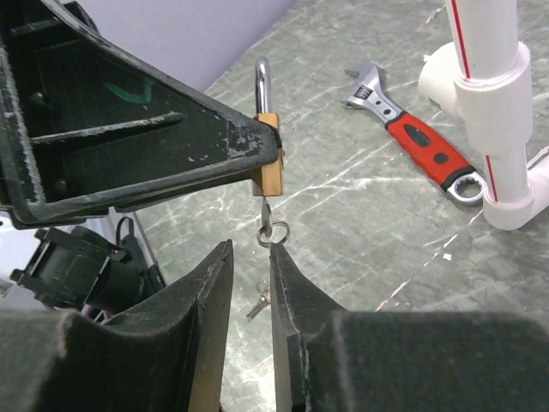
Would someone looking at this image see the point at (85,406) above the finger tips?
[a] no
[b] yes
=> a
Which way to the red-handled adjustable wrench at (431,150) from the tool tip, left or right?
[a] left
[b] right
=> b
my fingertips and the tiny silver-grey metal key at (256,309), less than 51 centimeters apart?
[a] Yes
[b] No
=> a
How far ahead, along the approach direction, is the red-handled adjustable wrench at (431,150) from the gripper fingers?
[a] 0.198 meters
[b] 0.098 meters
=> a
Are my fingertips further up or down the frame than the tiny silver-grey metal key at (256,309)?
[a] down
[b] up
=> b
